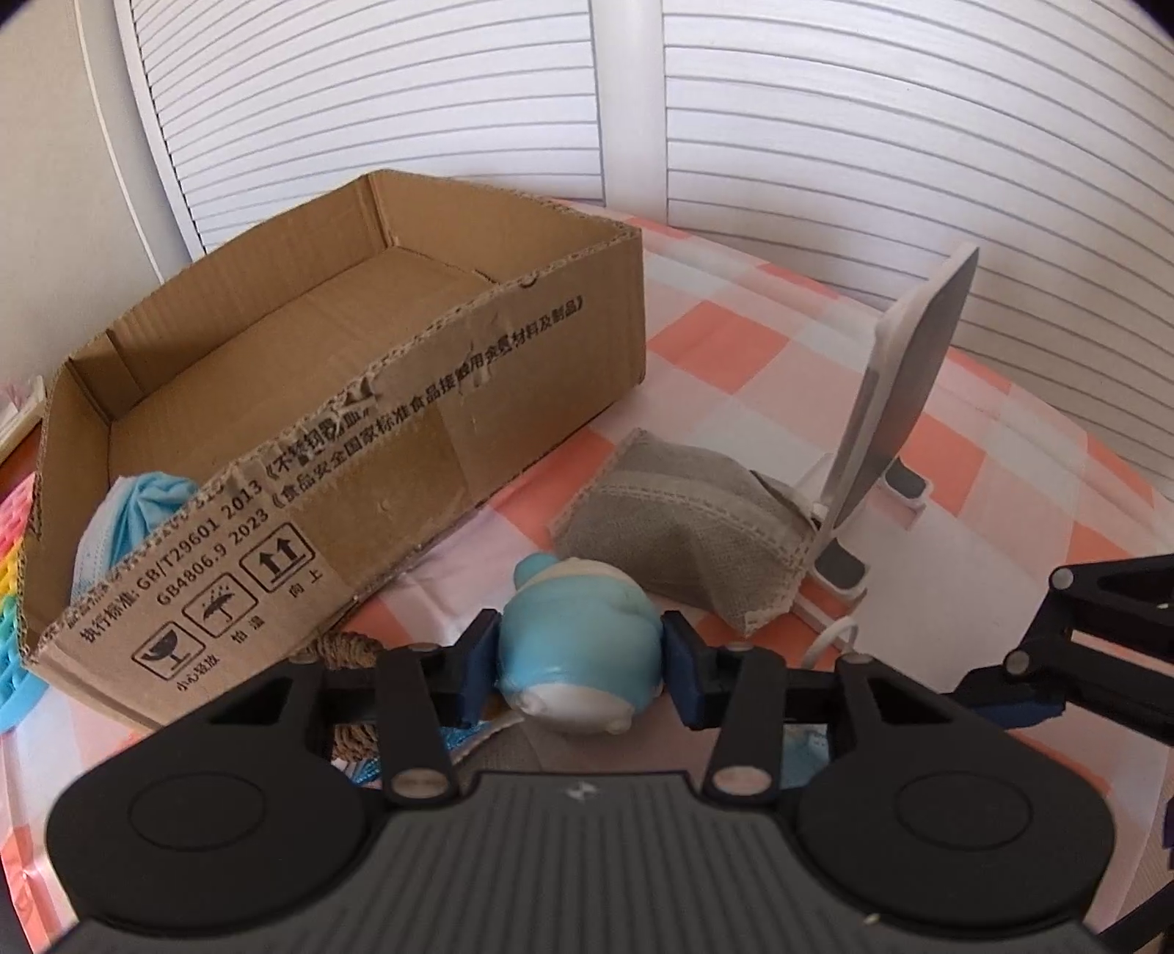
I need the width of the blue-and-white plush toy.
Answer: about 4 cm
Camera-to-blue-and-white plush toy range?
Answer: about 12 cm
